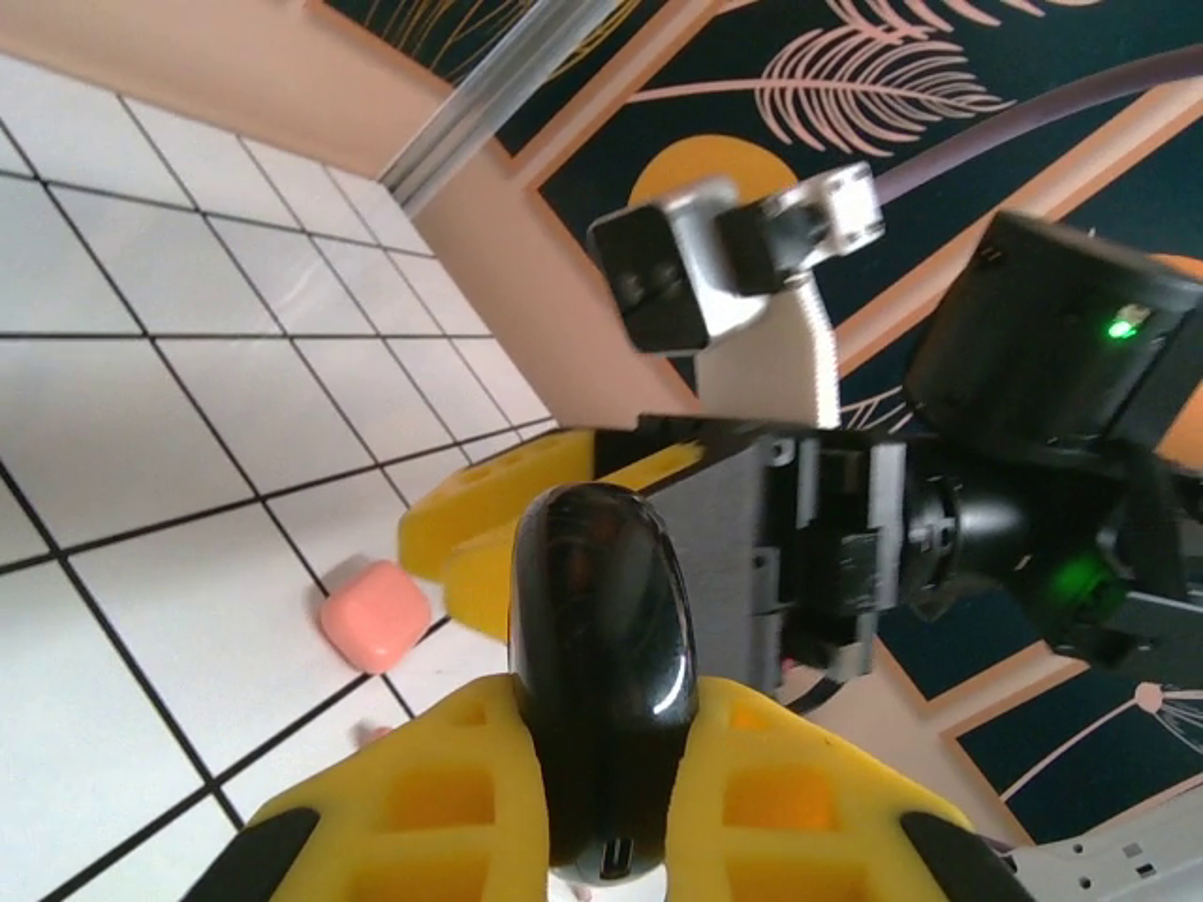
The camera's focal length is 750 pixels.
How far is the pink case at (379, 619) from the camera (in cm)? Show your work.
True size ≈ 4.3 cm
Opposite edges: (346, 585), (409, 649)
Size in the image = √((409 - 346)² + (649 - 585)²) = 90 px
Depth = focal length × true size / size in the image = 750 × 4.3 / 90 = 35.8 cm
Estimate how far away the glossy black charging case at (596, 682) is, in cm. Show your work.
True size ≈ 1.9 cm
Opposite edges: (519, 688), (695, 675)
Size in the image = √((695 - 519)² + (688 - 675)²) = 176 px
Depth = focal length × true size / size in the image = 750 × 1.9 / 176 = 8.1 cm
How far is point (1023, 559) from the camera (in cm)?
24.3
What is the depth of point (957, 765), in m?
0.730
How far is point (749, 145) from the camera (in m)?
0.715
